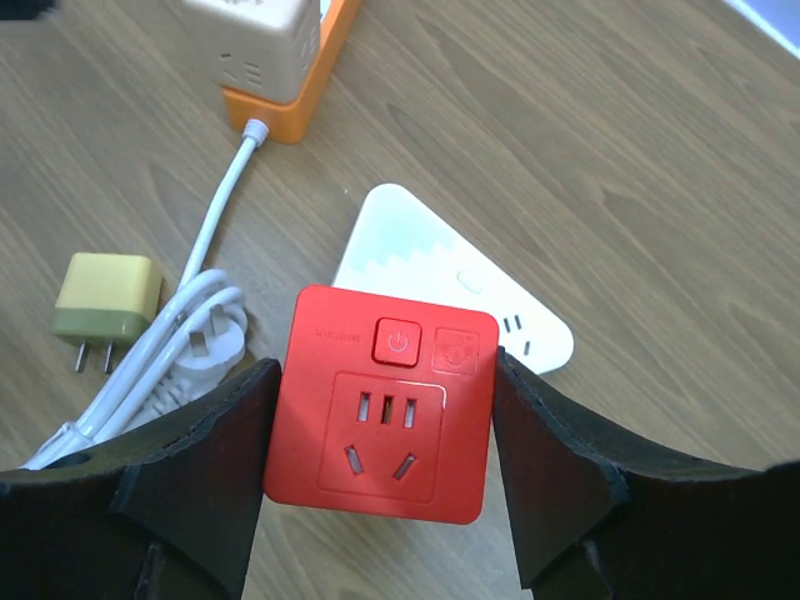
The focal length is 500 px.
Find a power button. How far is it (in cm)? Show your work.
Pixel: (395, 336)
Edges: (375, 339), (419, 345)
Size in pixels = √((419 − 375)² + (345 − 339)²) = 44 px
Real size ≈ 1.3 cm
Distance from the camera = focal length × real size / size in pixels = 500 × 1.3 / 44 = 14.8 cm
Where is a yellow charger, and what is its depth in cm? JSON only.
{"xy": [106, 305], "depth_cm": 25.3}
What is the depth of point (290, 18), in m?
0.243
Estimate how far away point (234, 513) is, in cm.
10.8
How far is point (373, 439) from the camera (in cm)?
13.2
